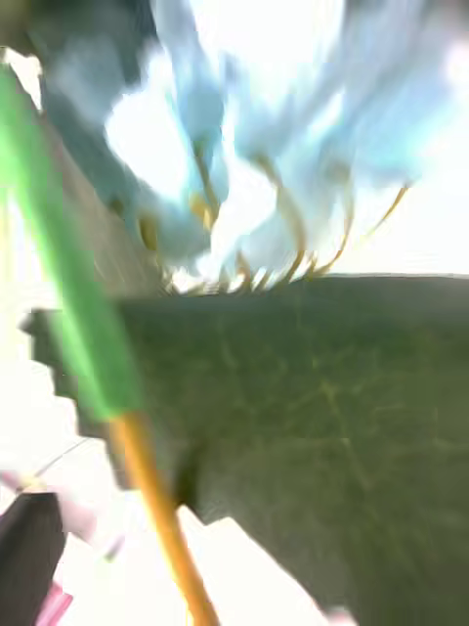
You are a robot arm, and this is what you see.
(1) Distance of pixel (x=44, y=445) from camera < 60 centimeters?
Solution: Nope
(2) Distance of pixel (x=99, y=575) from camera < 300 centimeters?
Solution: Yep
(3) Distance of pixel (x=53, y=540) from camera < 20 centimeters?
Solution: Yep
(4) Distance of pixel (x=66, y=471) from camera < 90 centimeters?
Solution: Nope
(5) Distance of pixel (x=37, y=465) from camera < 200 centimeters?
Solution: Yep
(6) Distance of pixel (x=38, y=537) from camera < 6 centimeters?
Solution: Nope
